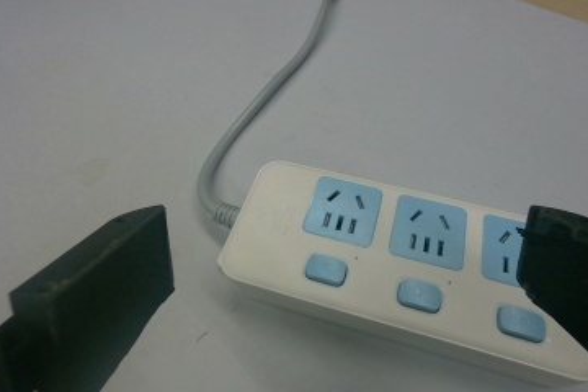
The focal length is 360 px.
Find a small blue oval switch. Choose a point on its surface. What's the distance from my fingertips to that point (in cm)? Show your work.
Where the fingertips would meet: pixel (339, 216), depth ≈ 11.2 cm
Small blue oval switch: pixel (520, 322), depth ≈ 14.5 cm
Ahead = object depth - fingertip depth = 14.5 - 11.2 = 3.3 cm
Right of the fingertips ≈ 7.7 cm
Down from the fingertips ≈ 4.6 cm
Total distance = √(ahead² + right² + down²) = √(3.3² + 7.7² + 4.6²) = 9.6 cm
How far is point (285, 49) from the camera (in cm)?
29.6
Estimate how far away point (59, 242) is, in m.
0.205
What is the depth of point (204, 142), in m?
0.243
